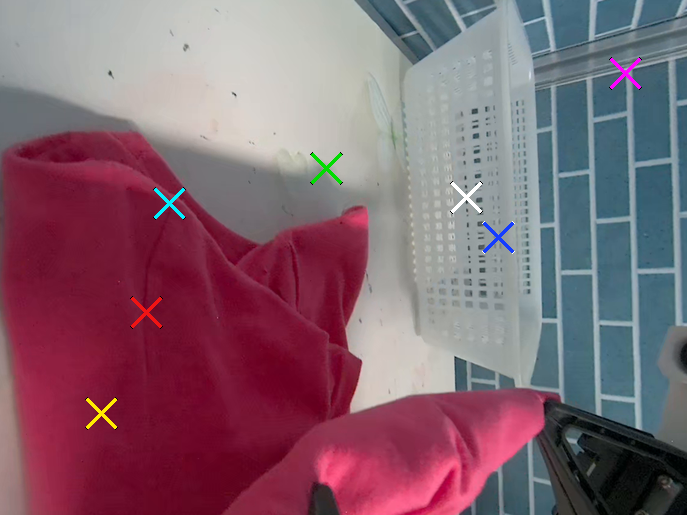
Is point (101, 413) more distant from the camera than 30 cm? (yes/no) No
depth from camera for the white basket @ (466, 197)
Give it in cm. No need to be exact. 41 cm.
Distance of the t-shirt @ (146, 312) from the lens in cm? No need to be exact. The t-shirt @ (146, 312) sits about 15 cm away.
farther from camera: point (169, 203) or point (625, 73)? It's point (625, 73).
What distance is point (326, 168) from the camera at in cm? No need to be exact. About 31 cm from the camera.
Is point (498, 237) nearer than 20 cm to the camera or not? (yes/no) No
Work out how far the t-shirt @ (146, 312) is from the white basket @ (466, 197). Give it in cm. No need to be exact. 34 cm
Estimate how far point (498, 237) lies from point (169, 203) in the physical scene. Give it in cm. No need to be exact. They're about 32 cm apart.
